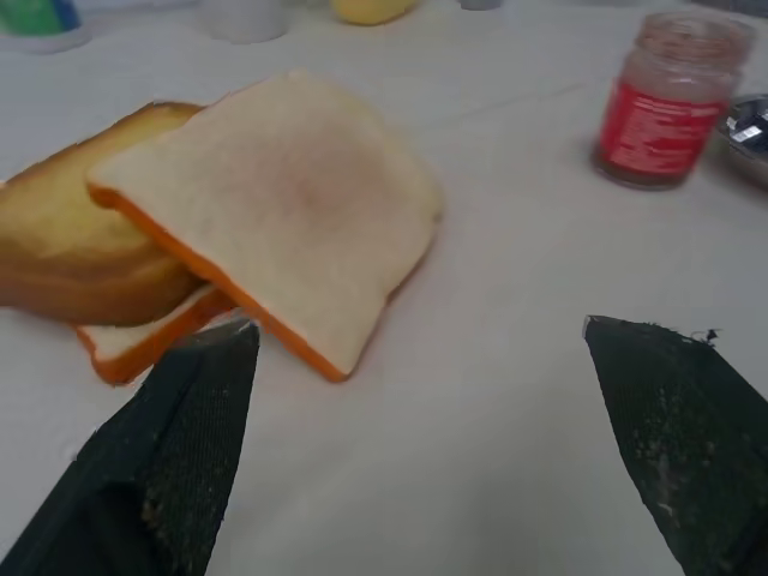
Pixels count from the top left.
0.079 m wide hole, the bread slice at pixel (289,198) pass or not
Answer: Nope.
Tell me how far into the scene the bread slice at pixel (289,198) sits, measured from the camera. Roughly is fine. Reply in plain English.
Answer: 0.19 m.
